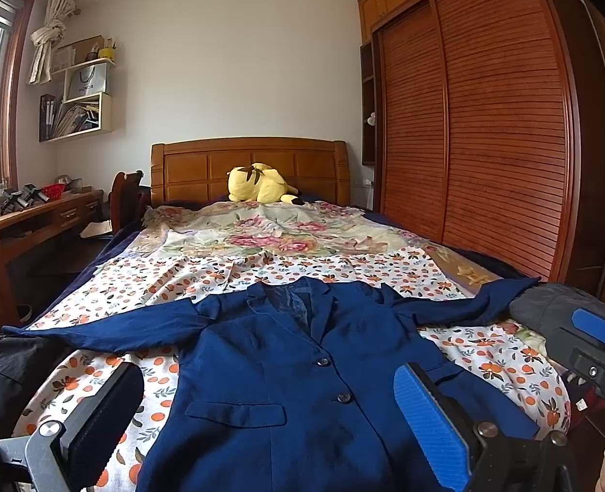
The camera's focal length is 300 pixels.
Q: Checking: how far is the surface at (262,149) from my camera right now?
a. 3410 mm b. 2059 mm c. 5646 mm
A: b. 2059 mm
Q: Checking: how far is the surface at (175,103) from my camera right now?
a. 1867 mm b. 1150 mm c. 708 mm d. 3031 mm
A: a. 1867 mm
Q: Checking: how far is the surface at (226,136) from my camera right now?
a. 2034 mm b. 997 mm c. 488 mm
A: a. 2034 mm
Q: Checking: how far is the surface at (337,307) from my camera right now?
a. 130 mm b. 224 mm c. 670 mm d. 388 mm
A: c. 670 mm
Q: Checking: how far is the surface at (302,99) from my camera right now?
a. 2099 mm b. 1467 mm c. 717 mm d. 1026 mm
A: a. 2099 mm
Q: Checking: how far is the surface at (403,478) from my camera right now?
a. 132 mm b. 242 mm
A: b. 242 mm
